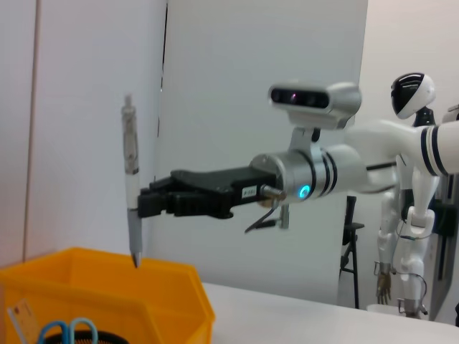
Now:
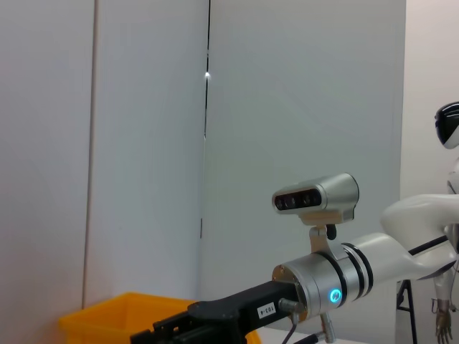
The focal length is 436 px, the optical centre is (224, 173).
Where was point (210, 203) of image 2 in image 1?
[165, 160]
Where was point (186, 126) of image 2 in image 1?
[141, 78]
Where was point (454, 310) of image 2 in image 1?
[394, 273]
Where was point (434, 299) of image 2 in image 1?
[377, 262]
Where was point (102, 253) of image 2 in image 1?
[46, 206]
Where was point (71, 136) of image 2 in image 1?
[10, 78]
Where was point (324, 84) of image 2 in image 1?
[286, 44]
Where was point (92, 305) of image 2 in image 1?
[34, 259]
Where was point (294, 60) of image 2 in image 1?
[257, 16]
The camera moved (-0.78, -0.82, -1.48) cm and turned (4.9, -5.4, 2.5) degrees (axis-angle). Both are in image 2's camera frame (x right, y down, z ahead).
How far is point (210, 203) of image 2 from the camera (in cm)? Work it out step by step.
In image 1: (165, 160)
Lens distortion: small
With the camera's turn undone = (165, 160) rotated by (-4.9, 5.4, -2.5) degrees = (207, 199)
Disparity in y = 199 − 203 = -4 px, too small to triangulate
Depth ≈ 97.1 cm
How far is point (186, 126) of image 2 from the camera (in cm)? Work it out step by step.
In image 1: (141, 78)
Lens distortion: small
With the camera's turn undone = (141, 78) rotated by (-4.9, 5.4, -2.5) degrees = (181, 120)
Disparity in y = 120 − 126 = -6 px, too small to triangulate
Depth ≈ 86.8 cm
